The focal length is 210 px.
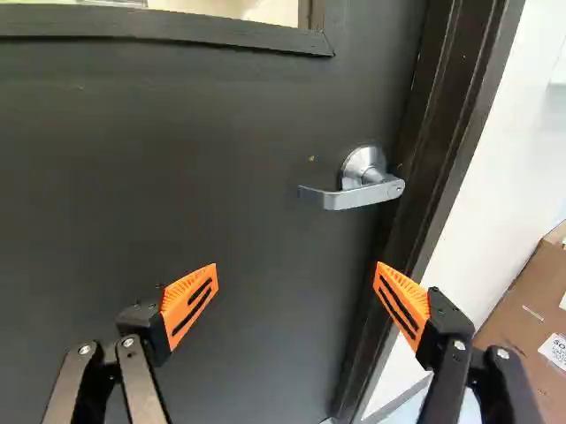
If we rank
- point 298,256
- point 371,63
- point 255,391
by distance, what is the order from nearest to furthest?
point 371,63, point 298,256, point 255,391

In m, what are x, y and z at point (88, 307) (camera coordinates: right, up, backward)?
(-0.235, -0.101, -0.240)

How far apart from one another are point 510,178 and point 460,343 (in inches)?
17.84

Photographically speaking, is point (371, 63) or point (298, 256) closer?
point (371, 63)

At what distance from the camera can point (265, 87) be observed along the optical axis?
219mm

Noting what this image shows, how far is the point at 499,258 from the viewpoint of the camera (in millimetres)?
562

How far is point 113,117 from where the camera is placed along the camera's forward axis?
0.18m

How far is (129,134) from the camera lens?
19.0 centimetres

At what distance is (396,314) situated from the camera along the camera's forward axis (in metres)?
0.14

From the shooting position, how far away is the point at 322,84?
0.793ft

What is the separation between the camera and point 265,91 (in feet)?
0.72

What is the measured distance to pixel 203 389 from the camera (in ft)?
1.29

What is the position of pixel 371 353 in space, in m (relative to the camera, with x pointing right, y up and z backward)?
(0.195, -0.319, -0.502)

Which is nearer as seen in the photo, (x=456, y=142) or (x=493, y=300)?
(x=456, y=142)

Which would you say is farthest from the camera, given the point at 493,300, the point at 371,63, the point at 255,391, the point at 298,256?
the point at 493,300

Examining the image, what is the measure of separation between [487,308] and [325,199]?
37.48 inches

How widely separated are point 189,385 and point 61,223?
342 mm

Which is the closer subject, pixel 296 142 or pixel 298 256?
pixel 296 142

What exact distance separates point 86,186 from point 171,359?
0.28m

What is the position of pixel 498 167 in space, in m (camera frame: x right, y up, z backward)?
(0.350, 0.091, -0.346)

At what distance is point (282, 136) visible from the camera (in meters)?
0.25

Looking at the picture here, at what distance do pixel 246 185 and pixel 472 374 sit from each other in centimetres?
24.3

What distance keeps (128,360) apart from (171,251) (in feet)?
0.57
